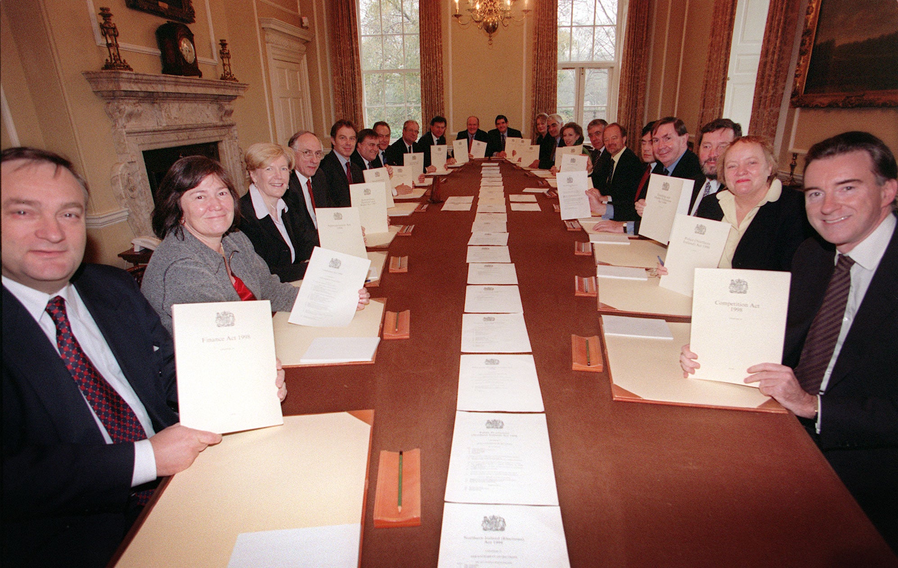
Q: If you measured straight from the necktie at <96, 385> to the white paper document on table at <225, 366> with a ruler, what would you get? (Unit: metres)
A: 0.33 meters.
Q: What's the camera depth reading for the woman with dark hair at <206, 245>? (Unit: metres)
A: 1.64 meters.
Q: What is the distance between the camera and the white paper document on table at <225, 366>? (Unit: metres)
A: 1.12 meters.
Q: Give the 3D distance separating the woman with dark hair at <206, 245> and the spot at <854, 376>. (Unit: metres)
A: 1.76 meters.
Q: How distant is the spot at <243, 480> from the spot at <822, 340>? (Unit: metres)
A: 1.42 meters.
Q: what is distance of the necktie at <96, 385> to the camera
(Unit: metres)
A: 1.20 meters.
